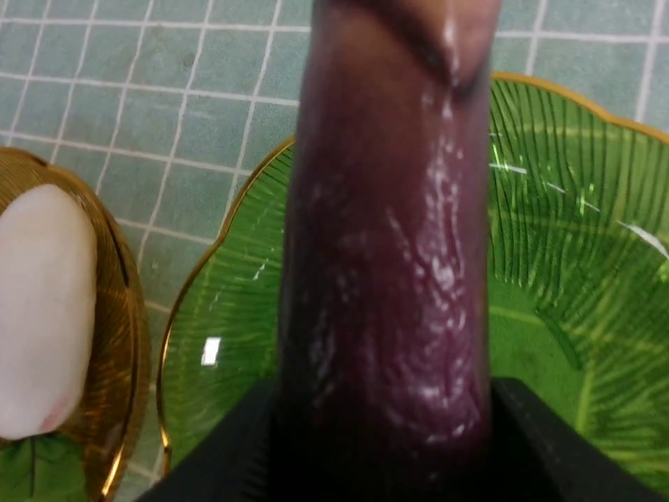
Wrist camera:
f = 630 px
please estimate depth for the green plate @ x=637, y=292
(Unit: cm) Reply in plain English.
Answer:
Measured from the camera, the green plate @ x=637, y=292 is 22.2 centimetres away.
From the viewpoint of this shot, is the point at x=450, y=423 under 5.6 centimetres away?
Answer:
nope
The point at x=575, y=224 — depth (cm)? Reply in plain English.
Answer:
In camera coordinates, the point at x=575, y=224 has a depth of 22.9 centimetres.
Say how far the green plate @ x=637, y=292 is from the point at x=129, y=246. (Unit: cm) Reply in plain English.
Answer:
As the crow flies, the green plate @ x=637, y=292 to the point at x=129, y=246 is 25.2 centimetres.
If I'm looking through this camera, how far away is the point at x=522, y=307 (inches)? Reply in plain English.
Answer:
The estimated depth of the point at x=522, y=307 from the camera is 9.6 inches.
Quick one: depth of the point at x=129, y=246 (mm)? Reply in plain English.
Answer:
Looking through the camera, the point at x=129, y=246 is about 347 millimetres away.
